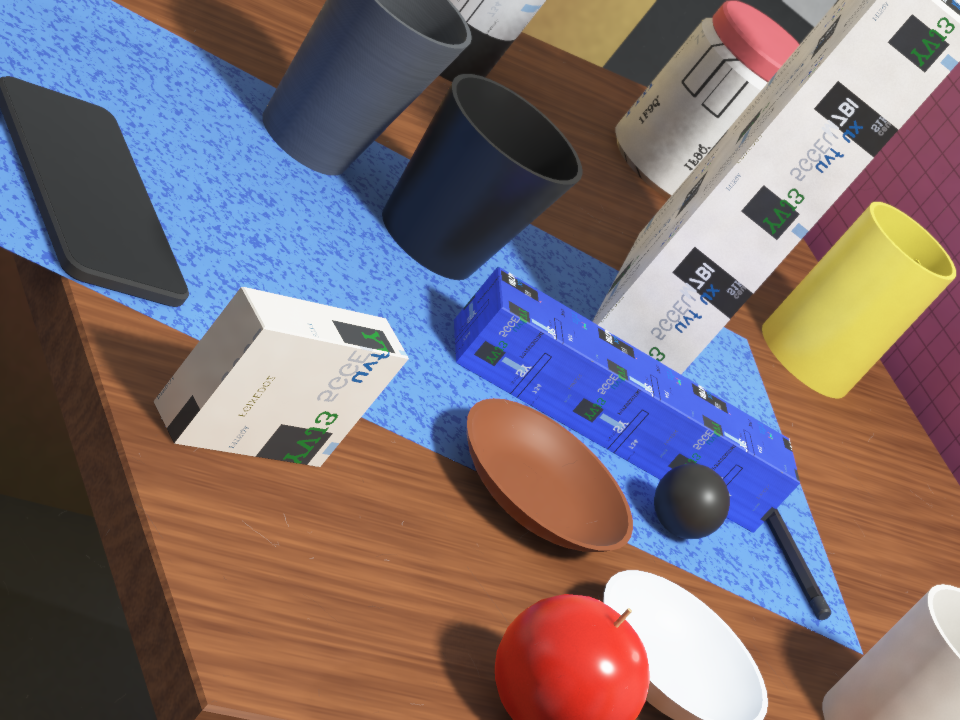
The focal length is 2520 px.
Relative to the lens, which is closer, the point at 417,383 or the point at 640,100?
the point at 417,383

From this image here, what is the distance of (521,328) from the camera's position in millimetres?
1311

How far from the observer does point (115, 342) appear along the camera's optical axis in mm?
1132

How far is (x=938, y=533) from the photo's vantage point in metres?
1.55

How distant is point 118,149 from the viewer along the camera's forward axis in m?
1.25

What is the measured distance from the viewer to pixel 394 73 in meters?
1.35

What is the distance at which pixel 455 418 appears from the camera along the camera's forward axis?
1.28m

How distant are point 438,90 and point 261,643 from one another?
0.62m

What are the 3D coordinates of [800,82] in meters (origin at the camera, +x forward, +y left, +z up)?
(1.366, -0.174, 0.150)

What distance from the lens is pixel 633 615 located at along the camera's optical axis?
122.4 centimetres

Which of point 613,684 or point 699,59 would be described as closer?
point 613,684

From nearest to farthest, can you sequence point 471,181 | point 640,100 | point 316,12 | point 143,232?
point 143,232, point 471,181, point 316,12, point 640,100

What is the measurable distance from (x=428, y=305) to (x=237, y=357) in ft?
0.93

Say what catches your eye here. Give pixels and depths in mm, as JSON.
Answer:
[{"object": "ball", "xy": [692, 501], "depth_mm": 1305}, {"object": "bowl", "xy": [688, 652], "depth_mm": 1234}]

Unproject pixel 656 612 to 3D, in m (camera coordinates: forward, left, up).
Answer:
(1.234, -0.086, -0.123)

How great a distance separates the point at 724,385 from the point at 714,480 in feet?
0.69

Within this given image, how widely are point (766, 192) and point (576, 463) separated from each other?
0.19 m

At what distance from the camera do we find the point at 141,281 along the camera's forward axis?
1168 mm
